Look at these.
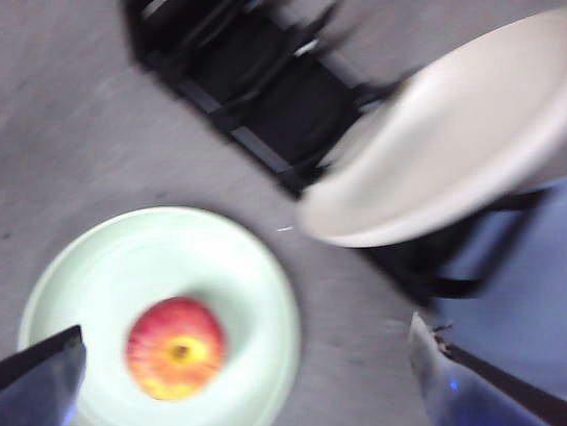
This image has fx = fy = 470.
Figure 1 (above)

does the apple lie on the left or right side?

left

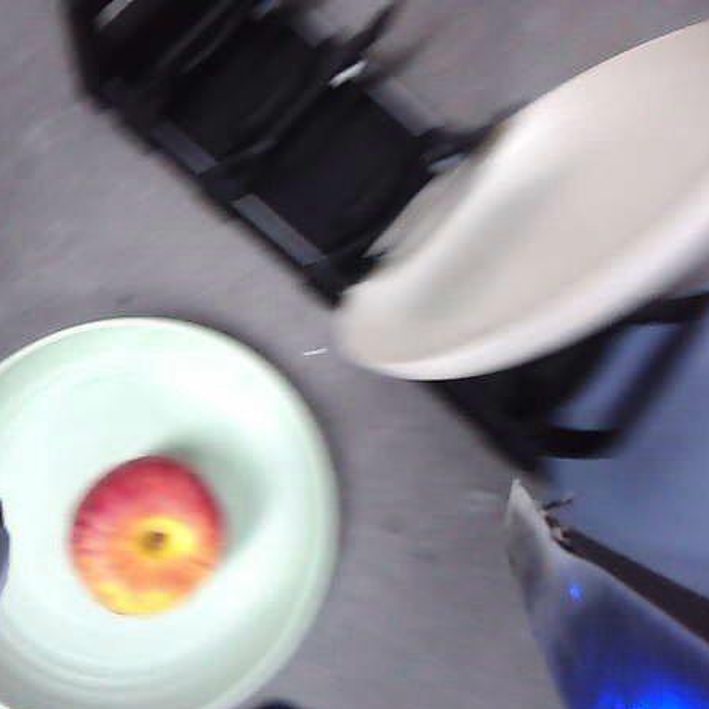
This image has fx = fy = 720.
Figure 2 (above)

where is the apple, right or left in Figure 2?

left

